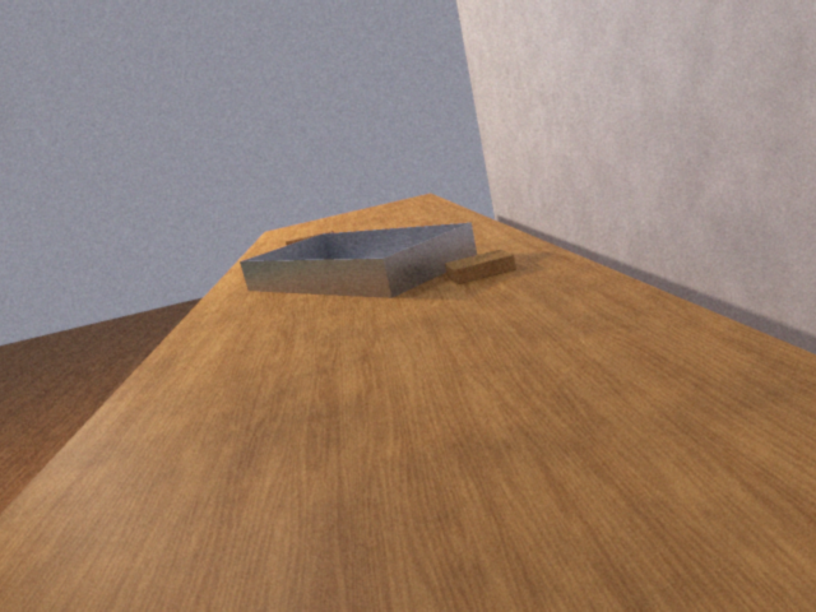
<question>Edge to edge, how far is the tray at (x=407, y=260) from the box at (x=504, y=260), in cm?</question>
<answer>2</answer>
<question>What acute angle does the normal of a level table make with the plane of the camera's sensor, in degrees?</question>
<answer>16</answer>
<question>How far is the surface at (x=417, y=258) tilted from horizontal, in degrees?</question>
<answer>90</answer>
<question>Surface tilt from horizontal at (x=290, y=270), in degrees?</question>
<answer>90</answer>
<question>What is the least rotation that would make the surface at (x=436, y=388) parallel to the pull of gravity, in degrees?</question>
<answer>90</answer>
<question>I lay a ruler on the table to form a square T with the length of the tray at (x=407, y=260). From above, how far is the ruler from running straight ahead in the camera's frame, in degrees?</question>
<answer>44</answer>
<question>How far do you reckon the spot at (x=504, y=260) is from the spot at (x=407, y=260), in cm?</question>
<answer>11</answer>
